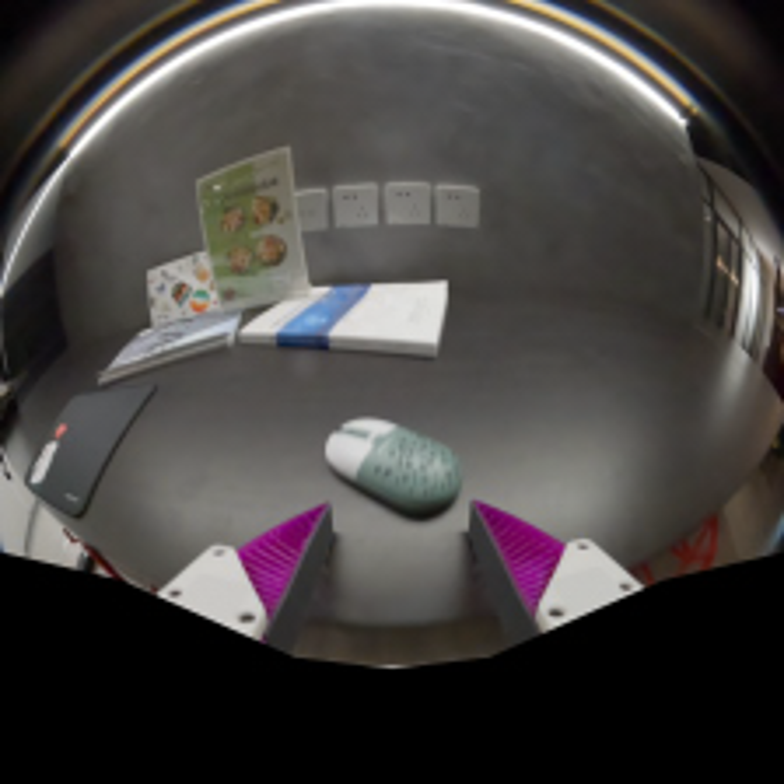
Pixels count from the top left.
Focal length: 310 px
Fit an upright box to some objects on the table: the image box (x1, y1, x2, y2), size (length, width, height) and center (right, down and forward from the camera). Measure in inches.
1. green and white computer mouse: [326, 416, 462, 514]; [4.0, 2.0, 1.2]; [0.0, 2.1, 8.6] in

